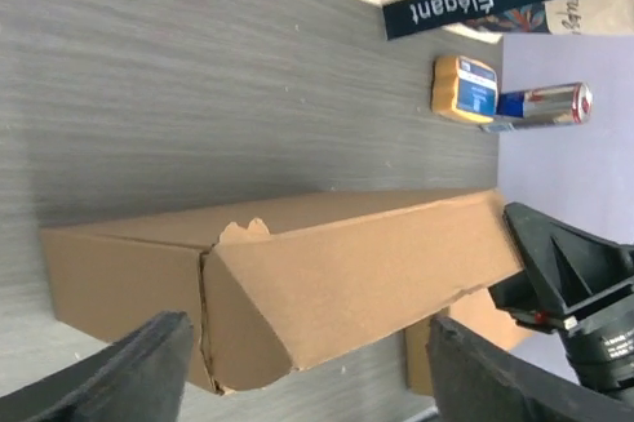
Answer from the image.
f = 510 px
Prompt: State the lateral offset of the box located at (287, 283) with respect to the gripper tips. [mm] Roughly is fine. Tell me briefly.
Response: Best guess: 9 mm left.

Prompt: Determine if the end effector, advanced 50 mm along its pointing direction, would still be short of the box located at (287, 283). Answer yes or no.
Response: No.

